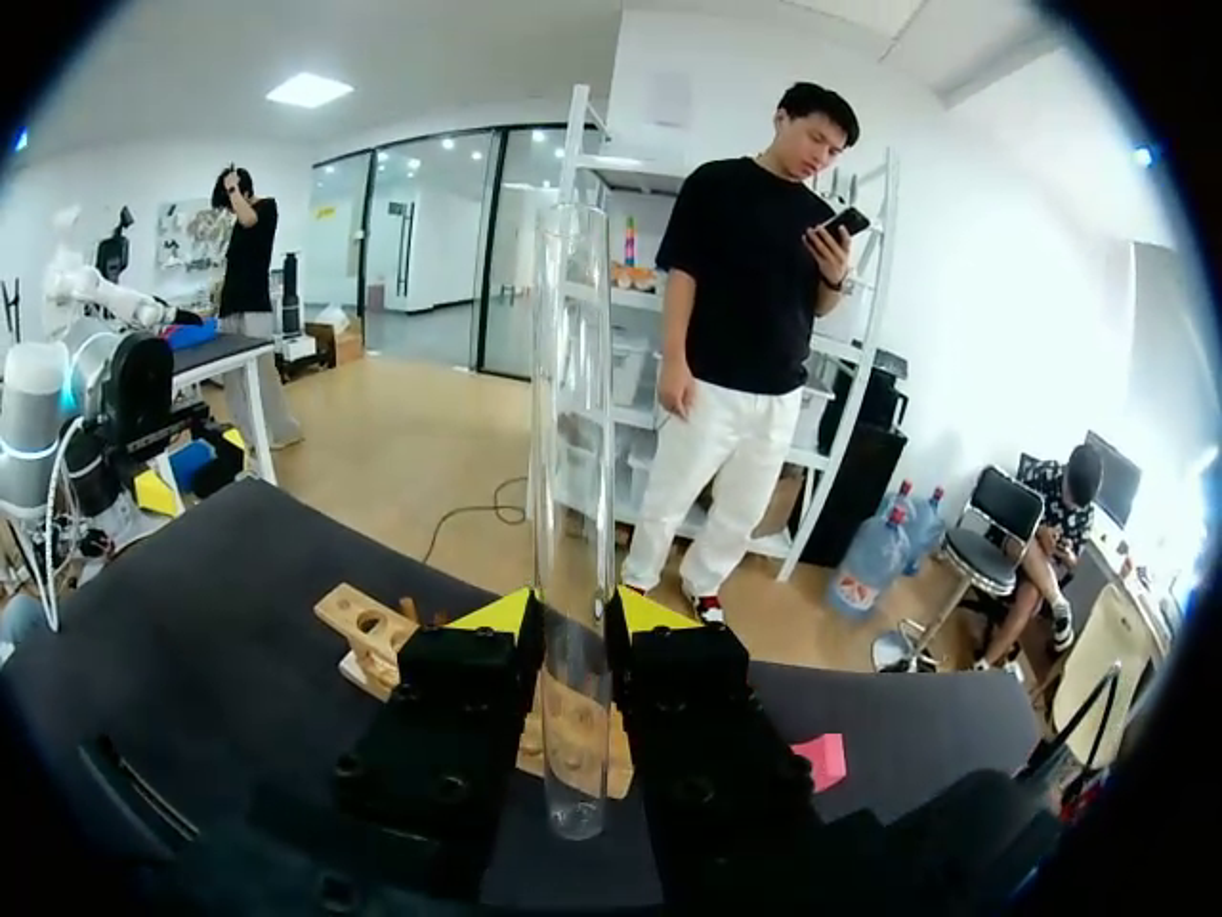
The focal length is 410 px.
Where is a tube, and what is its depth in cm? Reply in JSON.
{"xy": [569, 419], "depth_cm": 10.1}
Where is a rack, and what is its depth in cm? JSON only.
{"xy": [621, 172], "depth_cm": 118.5}
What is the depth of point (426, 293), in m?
3.71
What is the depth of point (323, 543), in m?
0.38
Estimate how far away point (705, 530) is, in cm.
126.4
